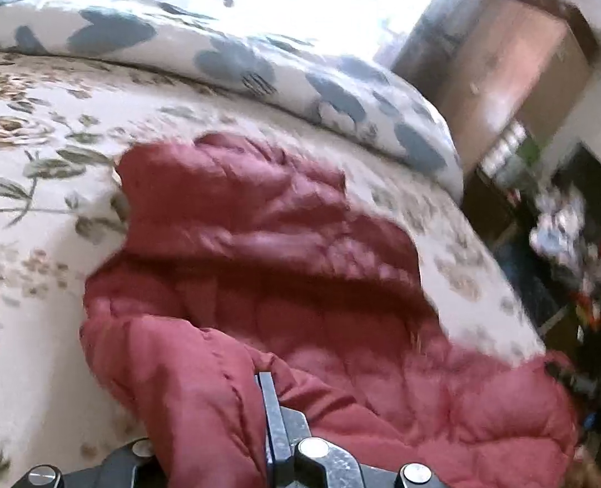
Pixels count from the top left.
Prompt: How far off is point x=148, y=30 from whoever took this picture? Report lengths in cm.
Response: ~70.3 centimetres

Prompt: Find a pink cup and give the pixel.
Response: Not visible

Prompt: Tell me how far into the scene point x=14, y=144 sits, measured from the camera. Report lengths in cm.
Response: ~35.2 centimetres

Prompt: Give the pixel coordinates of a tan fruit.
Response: Tan fruit not found

